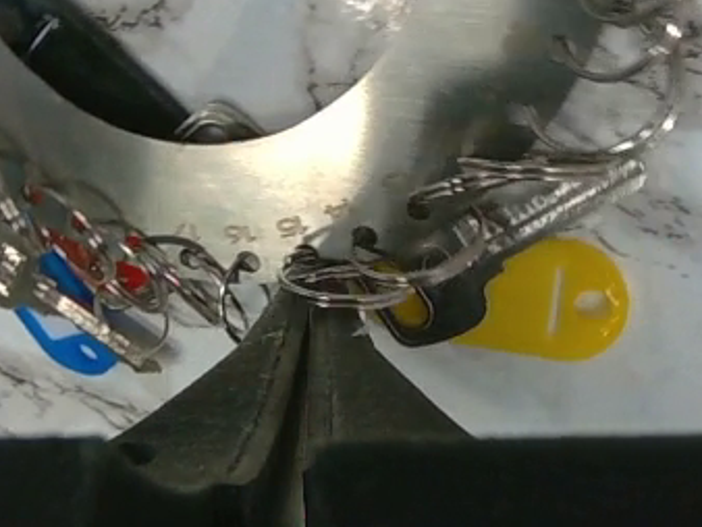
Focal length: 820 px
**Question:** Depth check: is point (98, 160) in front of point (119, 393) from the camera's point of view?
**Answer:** Yes

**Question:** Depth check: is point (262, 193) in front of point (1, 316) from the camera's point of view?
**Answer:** Yes

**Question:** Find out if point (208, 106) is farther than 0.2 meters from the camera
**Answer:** No

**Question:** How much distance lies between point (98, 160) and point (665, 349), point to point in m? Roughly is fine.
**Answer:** The direct distance between point (98, 160) and point (665, 349) works out to 0.11 meters.

